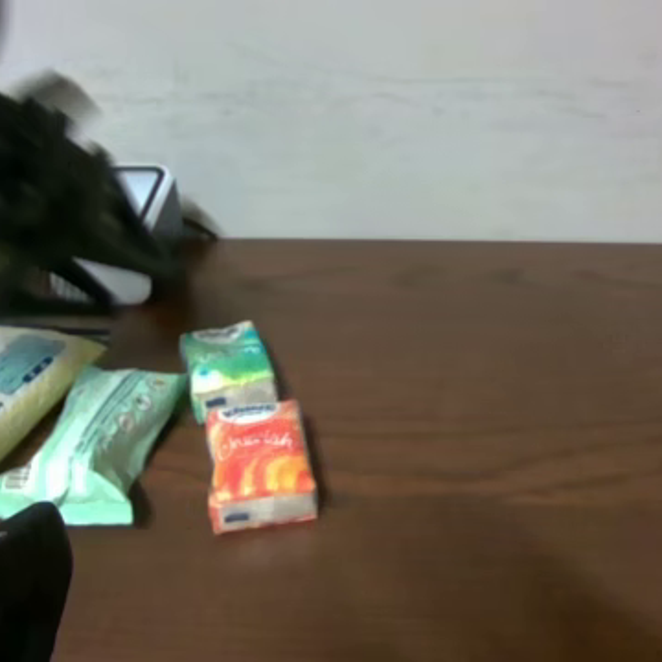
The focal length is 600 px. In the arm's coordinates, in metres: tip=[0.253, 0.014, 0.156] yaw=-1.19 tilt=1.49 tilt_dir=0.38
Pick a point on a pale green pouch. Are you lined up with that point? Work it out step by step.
Pale green pouch: at (87, 466)
Spot straight below the gripper: below the picture
Offset right in the picture ≈ -0.135 m
Offset up in the picture ≈ 0.155 m
Picture right, in the arm's axes = (cos(yaw), sin(yaw)) = (cos(-1.19), sin(-1.19)) = (0.372, -0.928)
Picture up, in the arm's axes = (-sin(yaw), cos(yaw)) = (0.928, 0.372)
Move = offset right × picture right + offset up × picture up = -0.135 × (0.372, -0.928) + 0.155 × (0.928, 0.372) = (0.094, 0.183) m
Goal = tip + move = (0.253, 0.014) + (0.094, 0.183) = (0.347, 0.197) m
Length of the move = √(0.094² + 0.183²) = 0.206 m
Lined up (within 0.02 m)? 0.206 ≥ 0.02, so no
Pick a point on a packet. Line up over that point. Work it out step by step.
Packet: at (262, 495)
Spot straight below the gripper: below the picture
Offset right in the picture ≈ -0.048 m
Offset up in the picture ≈ 0.145 m
Picture right, in the arm's axes = (cos(yaw), sin(yaw)) = (cos(-1.19), sin(-1.19)) = (0.372, -0.928)
Picture up, in the arm's axes = (-sin(yaw), cos(yaw)) = (0.928, 0.372)
Move = offset right × picture right + offset up × picture up = -0.048 × (0.372, -0.928) + 0.145 × (0.928, 0.372) = (0.117, 0.098) m
Goal = tip + move = (0.253, 0.014) + (0.117, 0.098) = (0.370, 0.112) m
Length of the move = √(0.117² + 0.098²) = 0.153 m
Lined up already (within 0.02 m)? 0.153 ≥ 0.02, so no
